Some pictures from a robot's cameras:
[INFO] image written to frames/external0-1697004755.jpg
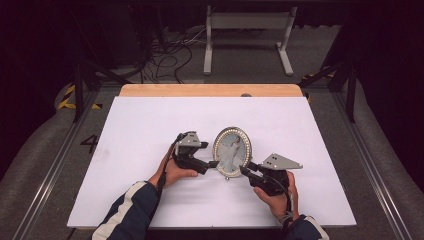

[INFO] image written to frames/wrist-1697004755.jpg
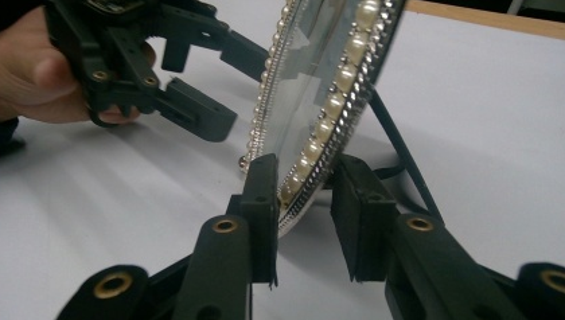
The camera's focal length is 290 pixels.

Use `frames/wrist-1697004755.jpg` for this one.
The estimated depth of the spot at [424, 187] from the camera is 18.6 cm.
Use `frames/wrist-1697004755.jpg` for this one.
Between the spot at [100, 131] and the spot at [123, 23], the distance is 12.5 cm.
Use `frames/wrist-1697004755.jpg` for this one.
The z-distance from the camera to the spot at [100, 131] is 26.3 cm.
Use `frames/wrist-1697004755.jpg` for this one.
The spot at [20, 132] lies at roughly 26.8 cm from the camera.
